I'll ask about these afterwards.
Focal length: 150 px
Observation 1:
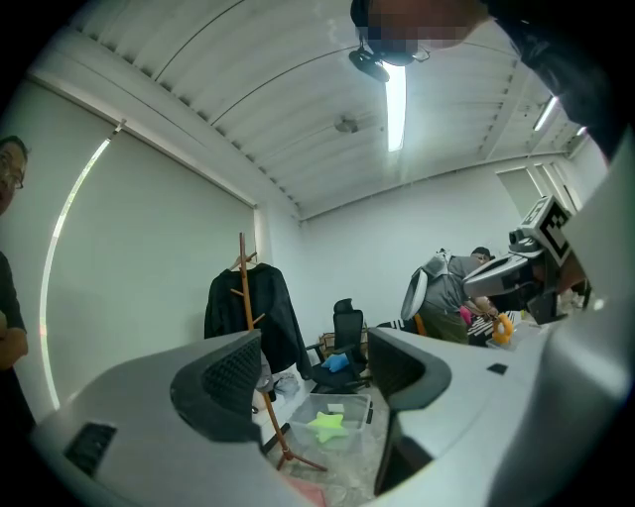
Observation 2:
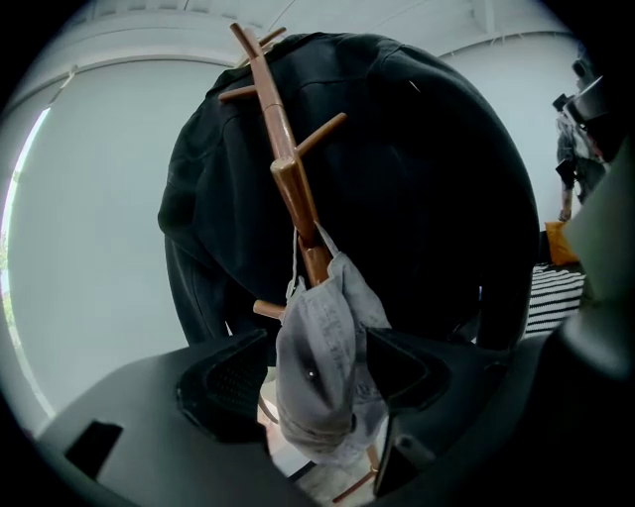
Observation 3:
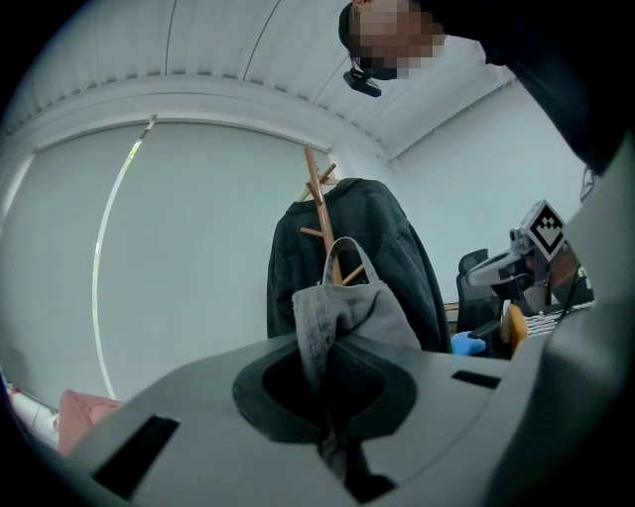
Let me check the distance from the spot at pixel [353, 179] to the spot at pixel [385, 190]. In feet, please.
roughly 0.4 feet
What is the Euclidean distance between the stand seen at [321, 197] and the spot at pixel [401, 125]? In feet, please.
roughly 7.2 feet
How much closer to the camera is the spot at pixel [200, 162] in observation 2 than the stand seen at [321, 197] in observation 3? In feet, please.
1.0 feet
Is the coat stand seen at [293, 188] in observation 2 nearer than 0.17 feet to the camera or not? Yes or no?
no
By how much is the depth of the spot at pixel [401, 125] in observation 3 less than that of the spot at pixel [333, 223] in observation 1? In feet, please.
4.0 feet
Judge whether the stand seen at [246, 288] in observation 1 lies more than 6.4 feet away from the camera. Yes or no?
no
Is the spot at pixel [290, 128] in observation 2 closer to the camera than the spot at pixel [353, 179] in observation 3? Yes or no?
yes
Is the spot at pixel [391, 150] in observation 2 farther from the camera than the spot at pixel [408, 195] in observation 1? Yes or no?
no
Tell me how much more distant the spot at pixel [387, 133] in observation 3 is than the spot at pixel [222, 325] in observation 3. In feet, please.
roughly 3.4 feet
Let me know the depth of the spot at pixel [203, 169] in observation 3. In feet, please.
roughly 2.6 feet
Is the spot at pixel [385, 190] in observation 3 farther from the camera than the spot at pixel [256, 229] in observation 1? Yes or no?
no
